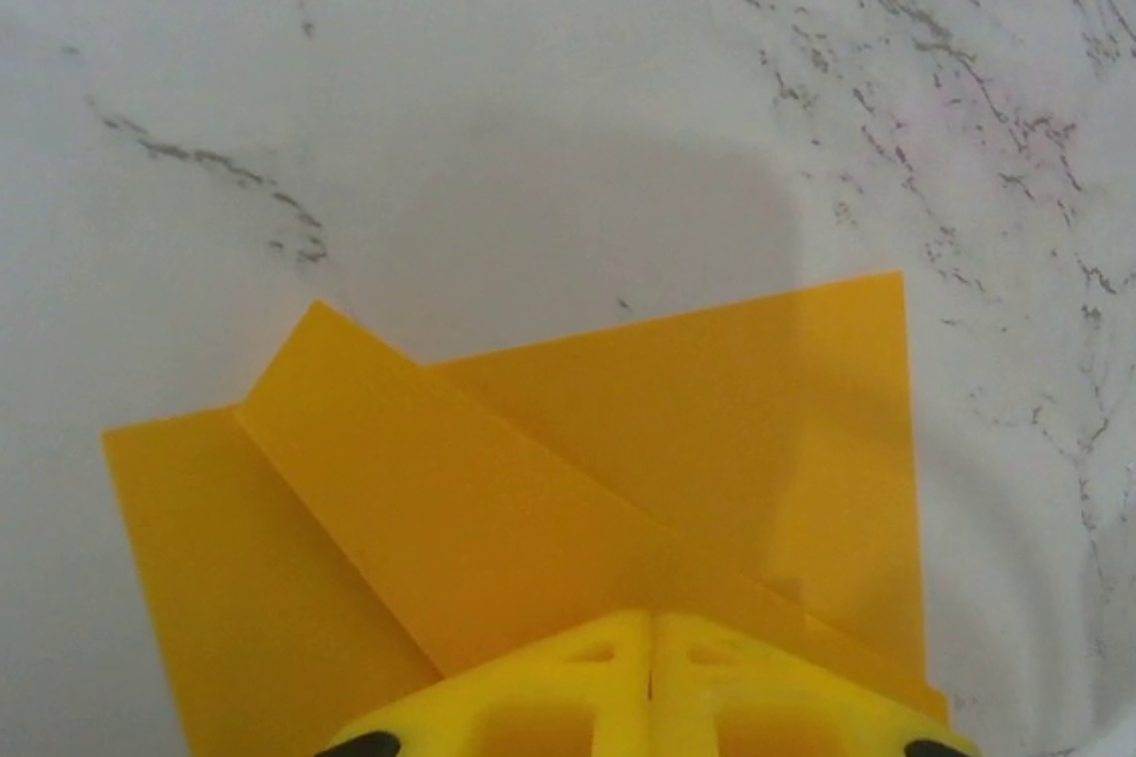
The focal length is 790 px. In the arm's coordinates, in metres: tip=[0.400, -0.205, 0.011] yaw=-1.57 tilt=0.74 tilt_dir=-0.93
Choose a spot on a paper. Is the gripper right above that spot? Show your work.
Paper: at (606, 453)
Going straight down, the gripper lands at: (650, 654)
Offset right in the picture ≈ -0.006 m
Offset up in the picture ≈ 0.025 m
Picture right, in the arm's axes = (cos(yaw), sin(yaw)) = (cos(-1.57), sin(-1.57)) = (0.001, -1.000)
Picture up, in the arm's axes = (-sin(yaw), cos(yaw)) = (1.000, 0.001)
Move = offset right × picture right + offset up × picture up = -0.006 × (0.001, -1.000) + 0.025 × (1.000, 0.001) = (0.025, 0.006) m
Target = tip + move = (0.400, -0.205) + (0.025, 0.006) = (0.425, -0.199) m
Length of the move = √(0.025² + 0.006²) = 0.026 m
Lined up (within 0.02 m)? 0.026 ≥ 0.02, so no
